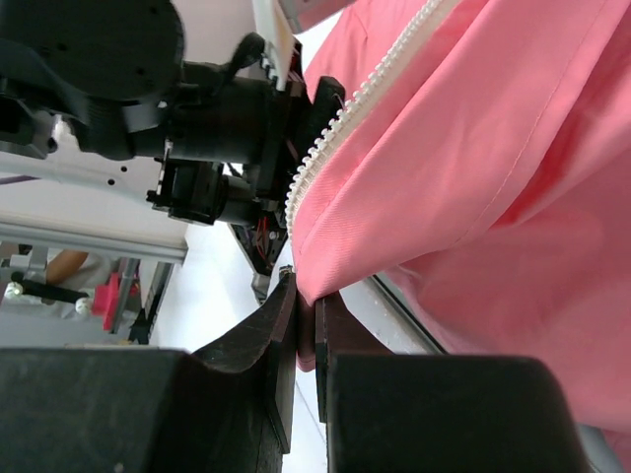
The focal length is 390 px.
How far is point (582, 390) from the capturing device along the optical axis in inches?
6.95

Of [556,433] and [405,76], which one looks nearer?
[556,433]

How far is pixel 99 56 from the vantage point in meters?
0.15

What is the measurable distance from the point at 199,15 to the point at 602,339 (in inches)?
28.16

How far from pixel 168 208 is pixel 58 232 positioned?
1.254 feet

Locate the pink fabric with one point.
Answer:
[444,187]

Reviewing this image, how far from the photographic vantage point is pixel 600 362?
0.579ft

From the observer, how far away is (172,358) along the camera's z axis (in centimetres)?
3.4

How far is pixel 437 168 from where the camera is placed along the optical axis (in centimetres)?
13.7

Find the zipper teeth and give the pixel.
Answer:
(335,137)

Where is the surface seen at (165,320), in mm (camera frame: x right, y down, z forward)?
(-359, 197, 871)

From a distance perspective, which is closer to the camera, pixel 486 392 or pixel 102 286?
pixel 486 392

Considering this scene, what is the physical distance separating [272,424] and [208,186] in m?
0.43

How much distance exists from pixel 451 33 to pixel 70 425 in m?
0.14

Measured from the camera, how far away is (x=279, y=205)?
26.5cm

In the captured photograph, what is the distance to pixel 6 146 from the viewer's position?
0.660 feet

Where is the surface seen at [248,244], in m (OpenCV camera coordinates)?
(-0.109, 0.016, 0.564)

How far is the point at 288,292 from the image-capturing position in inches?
4.79

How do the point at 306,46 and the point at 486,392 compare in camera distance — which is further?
the point at 306,46
